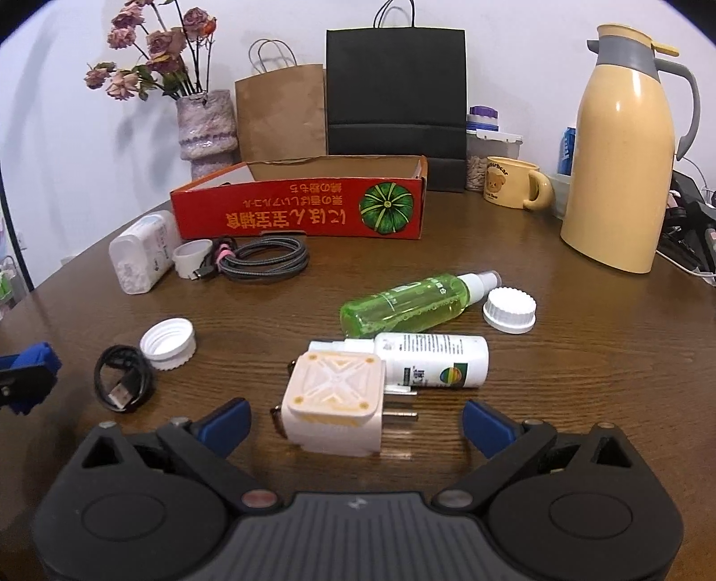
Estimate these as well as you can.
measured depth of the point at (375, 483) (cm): 13.5
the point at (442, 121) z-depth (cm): 49.9
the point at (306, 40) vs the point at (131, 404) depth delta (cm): 35.2
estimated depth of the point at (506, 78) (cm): 50.8
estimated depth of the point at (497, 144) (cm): 50.9
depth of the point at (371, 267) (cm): 30.7
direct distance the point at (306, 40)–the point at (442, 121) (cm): 35.8
